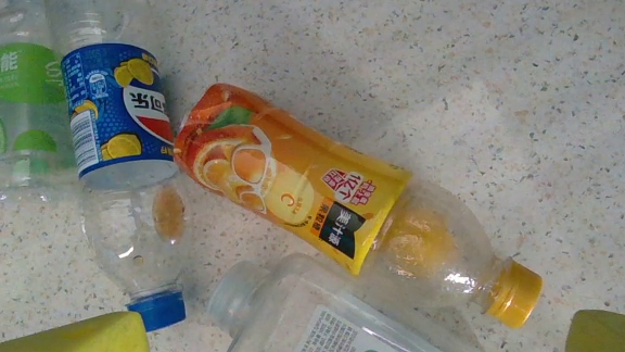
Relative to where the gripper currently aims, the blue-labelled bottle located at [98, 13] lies 15.8 centimetres to the left and 4.7 centimetres up.
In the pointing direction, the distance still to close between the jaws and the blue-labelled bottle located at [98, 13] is 20.9 centimetres.
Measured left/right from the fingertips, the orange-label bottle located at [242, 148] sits 5.7 centimetres to the left.
